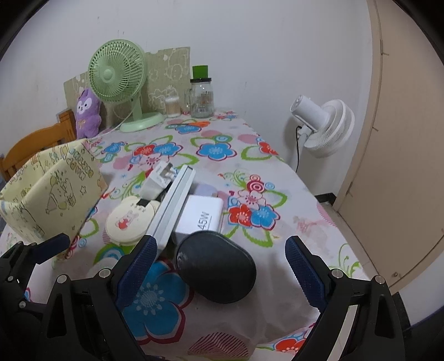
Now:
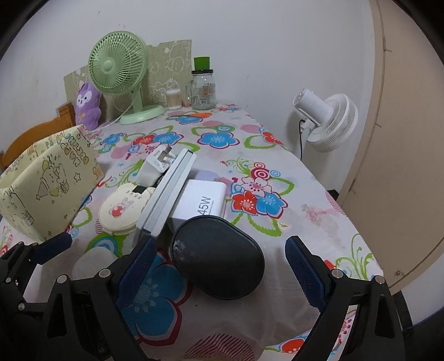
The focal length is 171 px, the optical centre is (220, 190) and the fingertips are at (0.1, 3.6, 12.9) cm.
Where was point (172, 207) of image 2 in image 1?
[175, 222]
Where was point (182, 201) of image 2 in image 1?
[184, 216]
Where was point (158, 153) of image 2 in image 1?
[160, 169]
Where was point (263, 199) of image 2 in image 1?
[257, 212]
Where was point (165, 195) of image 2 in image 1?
[169, 212]
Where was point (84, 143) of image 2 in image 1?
[89, 158]
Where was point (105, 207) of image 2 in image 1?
[111, 219]
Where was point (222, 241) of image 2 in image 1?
[219, 253]
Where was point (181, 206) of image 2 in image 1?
[183, 221]
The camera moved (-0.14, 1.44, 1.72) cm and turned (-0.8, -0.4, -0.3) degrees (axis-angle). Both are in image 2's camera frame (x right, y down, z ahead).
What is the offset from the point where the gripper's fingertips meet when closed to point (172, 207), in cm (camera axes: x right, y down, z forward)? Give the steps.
In image 1: (175, 222)
Lens distortion: too large to triangulate
Depth ≈ 14.3 cm
Right of the camera = (x − centre x) × depth / focal length = (172 − 220) × 14.3 / 171 = -4.0 cm
Down from the camera = (y − centre y) × depth / focal length = (207 − 190) × 14.3 / 171 = 1.4 cm
Offset = (right, down, depth) − fingertips = (-4.0, 1.4, 14.3) − (0.1, 3.6, 12.9) = (-4.1, -2.2, 1.4) cm
Is that point where the fingertips would close? no
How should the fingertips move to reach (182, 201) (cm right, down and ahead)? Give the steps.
In image 1: (184, 216)
Lens distortion: too large to triangulate
Depth ≈ 15.5 cm
Right of the camera = (x − centre x) × depth / focal length = (182 − 220) × 15.5 / 171 = -3.4 cm
Down from the camera = (y − centre y) × depth / focal length = (201 − 190) × 15.5 / 171 = 1.0 cm
Offset = (right, down, depth) − fingertips = (-3.4, 1.0, 15.5) − (0.1, 3.6, 12.9) = (-3.5, -2.6, 2.6) cm
Is that point where the fingertips would close? no
